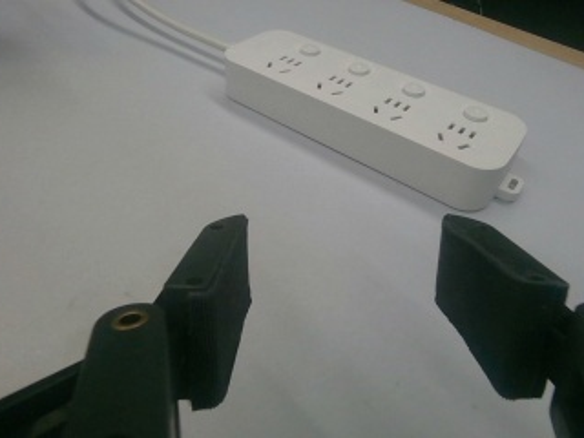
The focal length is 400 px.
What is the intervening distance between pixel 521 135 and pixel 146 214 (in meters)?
0.211

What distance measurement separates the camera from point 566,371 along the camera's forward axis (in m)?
0.064

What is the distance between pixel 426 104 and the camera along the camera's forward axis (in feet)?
0.790

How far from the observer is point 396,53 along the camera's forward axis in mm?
361

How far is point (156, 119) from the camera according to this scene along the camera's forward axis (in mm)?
271

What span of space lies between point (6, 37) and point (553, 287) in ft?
1.424

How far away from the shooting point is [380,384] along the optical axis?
0.155 meters

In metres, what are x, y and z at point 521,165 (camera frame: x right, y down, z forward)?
(0.151, -0.035, 0.256)

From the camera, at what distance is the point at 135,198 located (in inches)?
8.62

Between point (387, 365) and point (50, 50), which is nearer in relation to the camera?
point (387, 365)

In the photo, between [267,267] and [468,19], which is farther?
[468,19]

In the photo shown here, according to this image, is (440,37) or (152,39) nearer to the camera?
(152,39)

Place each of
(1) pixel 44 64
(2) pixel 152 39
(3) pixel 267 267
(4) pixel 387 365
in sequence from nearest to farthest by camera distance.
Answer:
(4) pixel 387 365 → (3) pixel 267 267 → (1) pixel 44 64 → (2) pixel 152 39

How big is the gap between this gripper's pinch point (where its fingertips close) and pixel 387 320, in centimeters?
7.9

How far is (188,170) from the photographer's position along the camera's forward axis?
23.7 centimetres

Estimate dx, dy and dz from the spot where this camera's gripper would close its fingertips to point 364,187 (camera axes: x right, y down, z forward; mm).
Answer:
(31, -25, 122)

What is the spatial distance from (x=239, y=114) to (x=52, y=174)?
0.123 metres

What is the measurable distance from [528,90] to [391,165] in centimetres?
18.8

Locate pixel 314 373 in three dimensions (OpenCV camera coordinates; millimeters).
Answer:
(9, 61, 157)

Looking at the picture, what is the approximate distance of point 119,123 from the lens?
10.51 inches

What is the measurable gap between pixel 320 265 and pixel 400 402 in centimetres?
7.0

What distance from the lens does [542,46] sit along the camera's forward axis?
15.85 inches

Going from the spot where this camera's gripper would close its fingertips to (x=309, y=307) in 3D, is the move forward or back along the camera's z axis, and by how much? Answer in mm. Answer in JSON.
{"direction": "forward", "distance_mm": 65}

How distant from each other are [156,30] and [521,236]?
349mm

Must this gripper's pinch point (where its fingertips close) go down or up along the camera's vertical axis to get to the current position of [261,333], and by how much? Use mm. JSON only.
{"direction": "down", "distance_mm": 42}

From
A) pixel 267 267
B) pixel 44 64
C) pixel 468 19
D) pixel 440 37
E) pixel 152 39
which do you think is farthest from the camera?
pixel 468 19

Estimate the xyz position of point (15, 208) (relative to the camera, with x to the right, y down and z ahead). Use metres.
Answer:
(-0.144, -0.005, 0.209)
